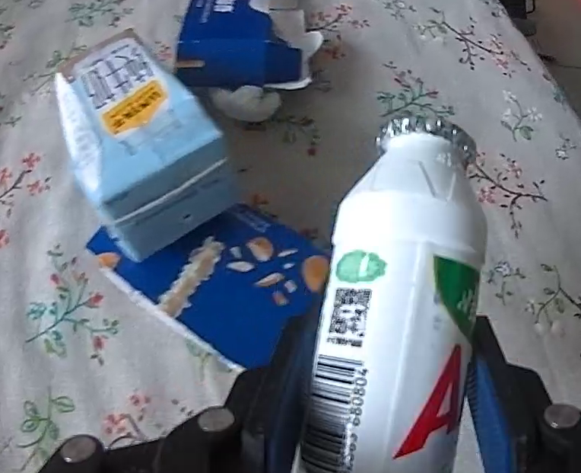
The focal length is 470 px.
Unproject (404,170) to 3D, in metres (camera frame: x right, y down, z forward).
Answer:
(0.025, -0.015, 0.102)

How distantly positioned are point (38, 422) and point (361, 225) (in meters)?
0.167

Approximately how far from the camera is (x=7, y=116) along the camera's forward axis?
22.8cm

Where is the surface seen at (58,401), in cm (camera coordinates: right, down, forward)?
(-10.3, 7.0, 17.6)

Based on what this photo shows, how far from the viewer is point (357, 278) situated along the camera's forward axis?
9.7 centimetres

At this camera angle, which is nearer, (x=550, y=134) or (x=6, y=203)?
(x=6, y=203)

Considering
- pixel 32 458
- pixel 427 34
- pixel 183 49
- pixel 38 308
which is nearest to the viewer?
pixel 32 458

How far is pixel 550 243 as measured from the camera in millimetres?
227

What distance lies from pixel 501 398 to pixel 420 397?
1.6 cm

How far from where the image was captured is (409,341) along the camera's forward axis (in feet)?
0.292

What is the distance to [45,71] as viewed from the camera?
9.58 inches

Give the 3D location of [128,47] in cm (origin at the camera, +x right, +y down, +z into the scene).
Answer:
(-8.1, -8.7, 20.2)

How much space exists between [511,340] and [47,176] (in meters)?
0.245

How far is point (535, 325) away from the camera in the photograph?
8.13 inches

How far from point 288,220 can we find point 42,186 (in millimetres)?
129

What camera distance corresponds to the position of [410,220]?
0.095m

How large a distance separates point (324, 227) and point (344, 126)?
0.202 ft

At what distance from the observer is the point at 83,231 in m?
0.209

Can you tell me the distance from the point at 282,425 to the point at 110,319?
0.136 metres

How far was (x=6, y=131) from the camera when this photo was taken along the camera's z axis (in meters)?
0.224

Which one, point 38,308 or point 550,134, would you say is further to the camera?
point 550,134

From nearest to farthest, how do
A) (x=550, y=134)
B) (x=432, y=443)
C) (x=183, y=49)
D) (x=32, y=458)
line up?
(x=432, y=443) → (x=32, y=458) → (x=183, y=49) → (x=550, y=134)
